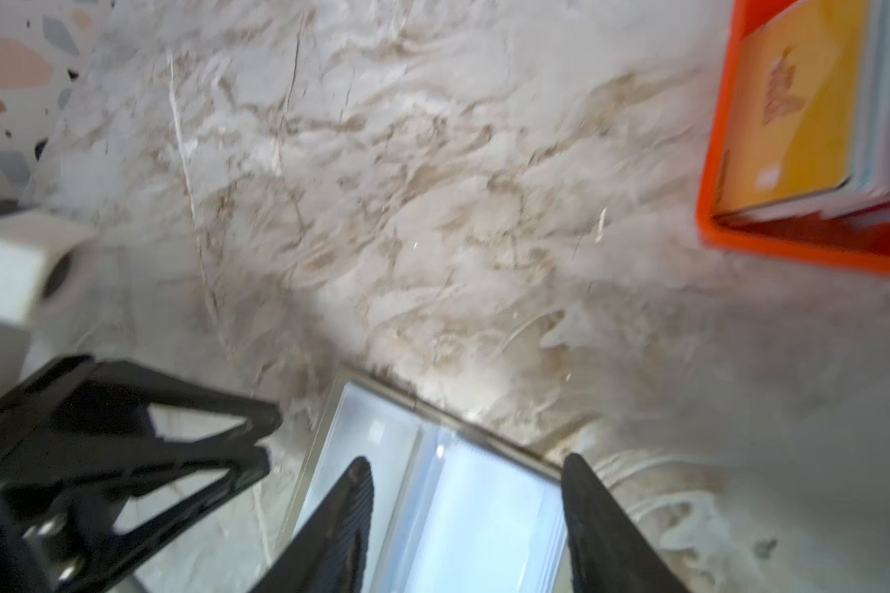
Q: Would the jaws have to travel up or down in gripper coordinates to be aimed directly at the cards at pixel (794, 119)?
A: Up.
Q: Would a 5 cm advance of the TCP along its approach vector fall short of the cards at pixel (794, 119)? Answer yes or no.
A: Yes.
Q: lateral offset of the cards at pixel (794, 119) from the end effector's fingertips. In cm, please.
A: Right 13.2 cm.
